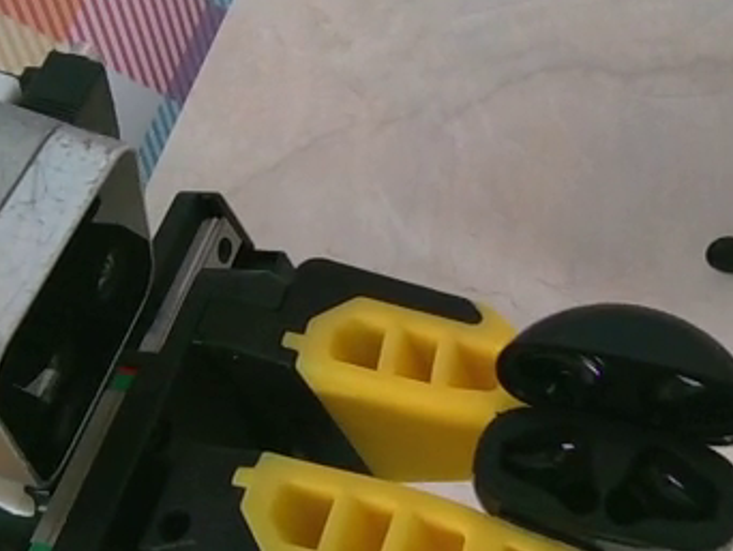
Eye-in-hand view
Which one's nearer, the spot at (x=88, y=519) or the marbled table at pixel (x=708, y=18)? the spot at (x=88, y=519)
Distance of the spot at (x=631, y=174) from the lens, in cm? 36.8 cm
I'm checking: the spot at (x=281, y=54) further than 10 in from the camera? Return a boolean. true
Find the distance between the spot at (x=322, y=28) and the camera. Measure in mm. 571 mm
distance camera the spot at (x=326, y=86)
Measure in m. 0.548 m
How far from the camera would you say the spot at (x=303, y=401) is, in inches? 6.7 in
